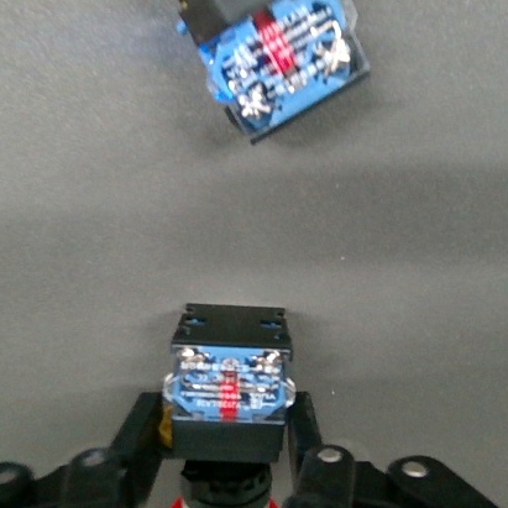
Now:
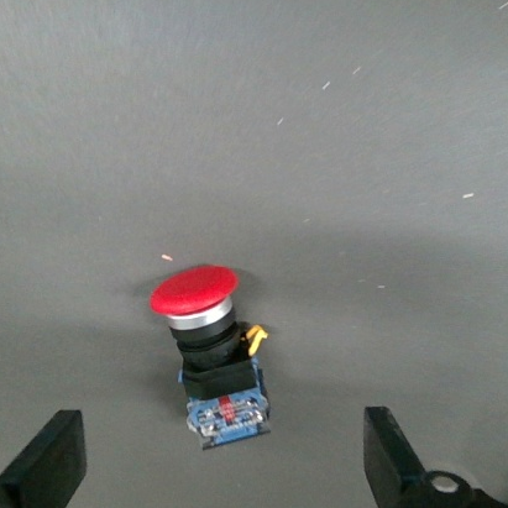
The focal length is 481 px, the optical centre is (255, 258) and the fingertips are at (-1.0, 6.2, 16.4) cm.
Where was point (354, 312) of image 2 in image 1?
out of view
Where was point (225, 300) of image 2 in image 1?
out of view
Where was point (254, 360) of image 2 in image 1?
out of view
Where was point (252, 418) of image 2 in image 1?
[330, 48]
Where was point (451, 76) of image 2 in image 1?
out of view
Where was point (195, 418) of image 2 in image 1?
[222, 76]
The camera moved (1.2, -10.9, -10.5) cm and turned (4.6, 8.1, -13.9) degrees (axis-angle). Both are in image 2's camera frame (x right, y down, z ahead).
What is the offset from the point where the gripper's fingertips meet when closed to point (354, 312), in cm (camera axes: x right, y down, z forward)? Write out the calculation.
Match in image 1: out of view, so can't triangulate
Estimated depth: about 23.9 cm
Right of the camera = (x - centre x) * depth / focal length = (354 - 255) * 23.9 / 481 = 4.9 cm
Down from the camera = (y - centre y) * depth / focal length = (312 - 258) * 23.9 / 481 = 2.7 cm
From the fingertips = (right, down, depth) - fingertips = (4.9, 2.7, 23.9) - (-1.0, 6.2, 16.4) = (5.9, -3.5, 7.5) cm
Between the fingers? no
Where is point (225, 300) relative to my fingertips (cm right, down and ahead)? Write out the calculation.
Match in image 1: out of view, so can't triangulate
Estimated depth: about 21.0 cm
Right of the camera = (x - centre x) * depth / focal length = (225 - 255) * 21.0 / 481 = -1.3 cm
Down from the camera = (y - centre y) * depth / focal length = (300 - 258) * 21.0 / 481 = 1.8 cm
From the fingertips = (right, down, depth) - fingertips = (-1.3, 1.8, 21.0) - (-1.0, 6.2, 16.4) = (-0.3, -4.4, 4.6) cm
Between the fingers? no
